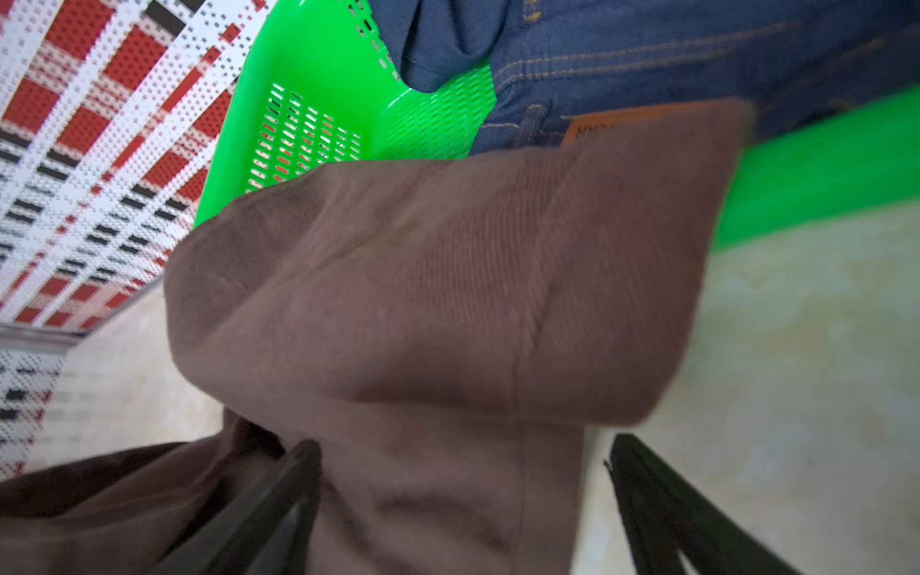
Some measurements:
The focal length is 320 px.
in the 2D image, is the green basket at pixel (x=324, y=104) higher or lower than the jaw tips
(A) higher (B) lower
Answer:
A
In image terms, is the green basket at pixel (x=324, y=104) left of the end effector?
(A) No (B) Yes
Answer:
B
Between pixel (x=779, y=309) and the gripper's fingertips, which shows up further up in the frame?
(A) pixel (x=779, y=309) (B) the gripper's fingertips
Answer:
A
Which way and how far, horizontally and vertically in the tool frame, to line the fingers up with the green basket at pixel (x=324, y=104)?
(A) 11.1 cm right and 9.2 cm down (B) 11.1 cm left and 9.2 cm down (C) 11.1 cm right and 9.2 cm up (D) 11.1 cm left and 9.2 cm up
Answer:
D
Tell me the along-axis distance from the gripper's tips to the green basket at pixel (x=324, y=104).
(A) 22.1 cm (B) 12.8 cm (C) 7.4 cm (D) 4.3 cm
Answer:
A
